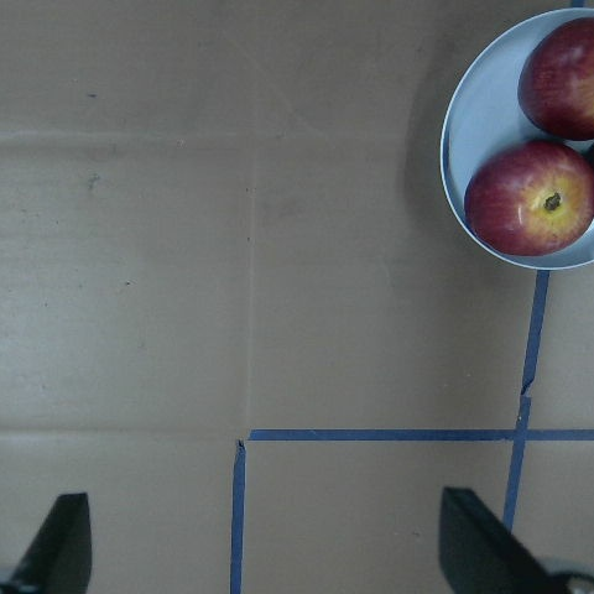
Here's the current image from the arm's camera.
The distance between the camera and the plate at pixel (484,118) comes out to 42.2cm.
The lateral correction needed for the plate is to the right.
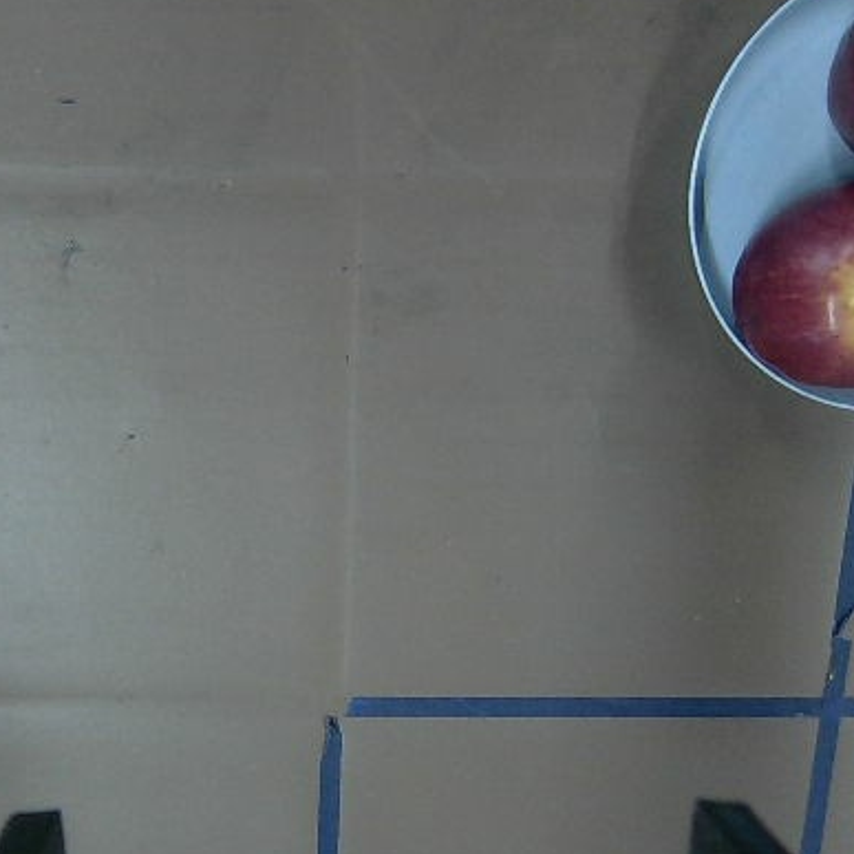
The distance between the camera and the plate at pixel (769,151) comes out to 42.3cm.
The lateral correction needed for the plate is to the right.
